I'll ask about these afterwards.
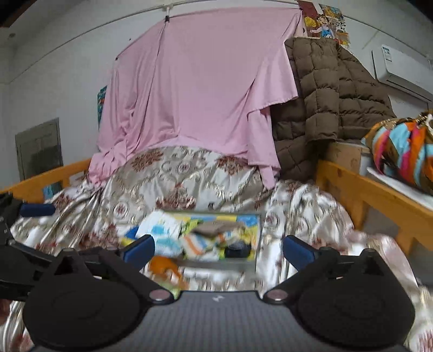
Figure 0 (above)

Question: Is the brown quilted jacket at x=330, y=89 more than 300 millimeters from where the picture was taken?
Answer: yes

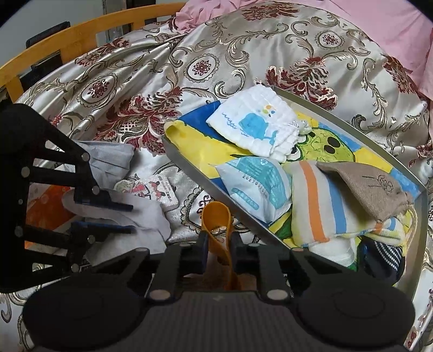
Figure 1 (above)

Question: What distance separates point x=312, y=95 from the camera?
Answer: 322 millimeters

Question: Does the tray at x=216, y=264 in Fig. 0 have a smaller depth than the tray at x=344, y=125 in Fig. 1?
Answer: no

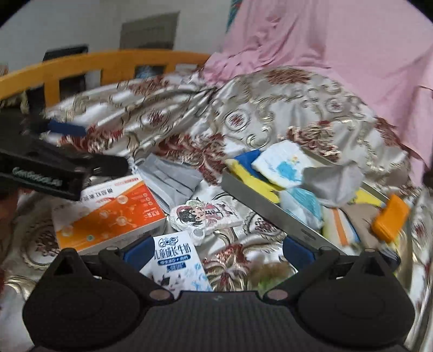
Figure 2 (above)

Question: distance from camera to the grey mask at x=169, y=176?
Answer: 275 millimeters

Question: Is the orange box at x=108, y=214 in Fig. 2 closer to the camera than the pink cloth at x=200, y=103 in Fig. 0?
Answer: yes

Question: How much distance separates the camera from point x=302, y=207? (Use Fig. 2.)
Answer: 262 millimeters

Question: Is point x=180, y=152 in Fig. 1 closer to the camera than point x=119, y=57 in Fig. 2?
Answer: yes

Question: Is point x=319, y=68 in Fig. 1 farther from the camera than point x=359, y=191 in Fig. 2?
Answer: no

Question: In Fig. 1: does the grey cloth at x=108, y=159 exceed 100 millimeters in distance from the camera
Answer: yes

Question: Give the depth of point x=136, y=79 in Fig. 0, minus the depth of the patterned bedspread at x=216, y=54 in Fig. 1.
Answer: 719 millimeters

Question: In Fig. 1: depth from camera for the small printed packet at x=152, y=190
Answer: 221 millimeters

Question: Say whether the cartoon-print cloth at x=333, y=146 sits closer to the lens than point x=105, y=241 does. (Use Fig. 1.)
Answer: no

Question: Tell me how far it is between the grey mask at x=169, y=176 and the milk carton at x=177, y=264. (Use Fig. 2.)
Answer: 128 millimeters

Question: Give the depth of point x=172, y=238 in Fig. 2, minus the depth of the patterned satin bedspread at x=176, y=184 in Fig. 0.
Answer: -508 millimeters

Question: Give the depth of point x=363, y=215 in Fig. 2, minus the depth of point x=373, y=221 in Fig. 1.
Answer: 97 millimeters

